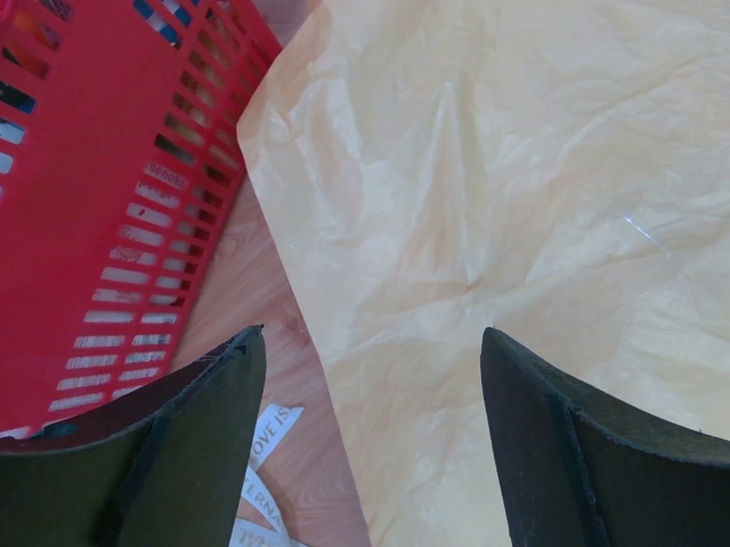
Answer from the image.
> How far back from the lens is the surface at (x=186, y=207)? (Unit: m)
about 0.371 meters
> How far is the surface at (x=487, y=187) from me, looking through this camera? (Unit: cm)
about 33.9 centimeters
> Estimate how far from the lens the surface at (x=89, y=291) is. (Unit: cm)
about 31.3 centimeters
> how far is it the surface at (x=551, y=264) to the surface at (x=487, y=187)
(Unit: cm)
about 6.9 centimeters
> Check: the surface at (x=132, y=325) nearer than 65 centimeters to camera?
yes
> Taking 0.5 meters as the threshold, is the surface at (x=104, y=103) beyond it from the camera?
no
